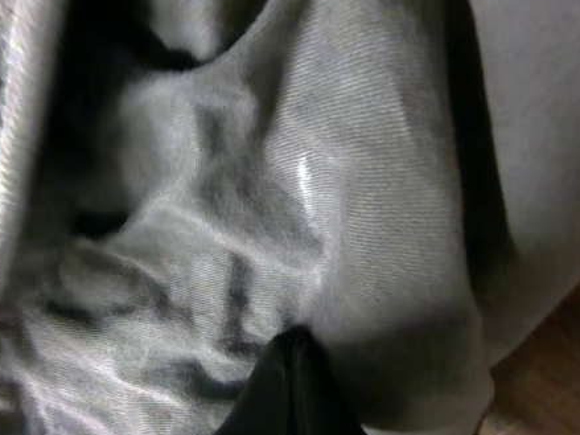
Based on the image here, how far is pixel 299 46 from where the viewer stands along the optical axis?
0.074 m

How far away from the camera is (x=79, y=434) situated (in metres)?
0.131

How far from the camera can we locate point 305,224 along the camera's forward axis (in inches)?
3.31

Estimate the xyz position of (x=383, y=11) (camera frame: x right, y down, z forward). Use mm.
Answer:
(14, -31, 64)

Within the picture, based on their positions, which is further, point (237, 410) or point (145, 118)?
point (145, 118)

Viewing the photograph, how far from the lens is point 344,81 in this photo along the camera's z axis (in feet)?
0.231

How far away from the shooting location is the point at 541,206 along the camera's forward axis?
0.067 metres

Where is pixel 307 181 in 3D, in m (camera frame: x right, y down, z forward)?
(0.003, -0.007, 0.081)

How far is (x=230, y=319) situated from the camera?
9.9 cm

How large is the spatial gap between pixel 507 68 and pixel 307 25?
0.032 meters

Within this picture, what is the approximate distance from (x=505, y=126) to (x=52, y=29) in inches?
3.51

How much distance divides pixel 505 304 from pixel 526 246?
0.039ft

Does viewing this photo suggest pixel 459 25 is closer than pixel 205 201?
Yes

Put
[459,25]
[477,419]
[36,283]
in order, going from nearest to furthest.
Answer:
[459,25] < [477,419] < [36,283]

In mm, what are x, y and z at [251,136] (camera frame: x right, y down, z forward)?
(-7, -16, 84)

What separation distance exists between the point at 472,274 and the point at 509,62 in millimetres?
36

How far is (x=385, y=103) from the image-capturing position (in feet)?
0.225

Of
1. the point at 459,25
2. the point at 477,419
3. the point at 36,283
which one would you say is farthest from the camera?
the point at 36,283

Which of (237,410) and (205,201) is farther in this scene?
(205,201)

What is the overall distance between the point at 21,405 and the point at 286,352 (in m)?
0.100

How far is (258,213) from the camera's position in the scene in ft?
0.288

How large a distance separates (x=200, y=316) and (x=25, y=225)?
0.050 m

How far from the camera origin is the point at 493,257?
0.074m
